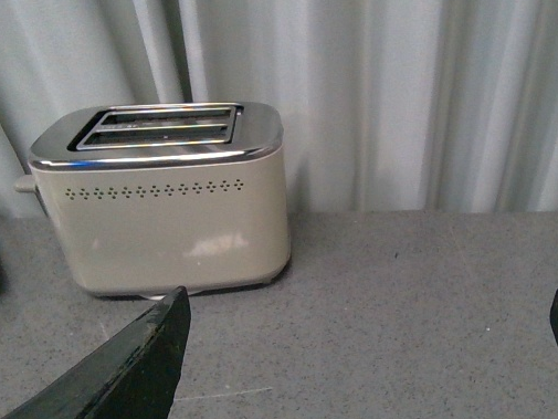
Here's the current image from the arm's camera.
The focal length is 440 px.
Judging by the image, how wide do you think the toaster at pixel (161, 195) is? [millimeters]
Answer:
I'd estimate 238mm.
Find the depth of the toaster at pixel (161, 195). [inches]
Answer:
Looks like 16.9in.
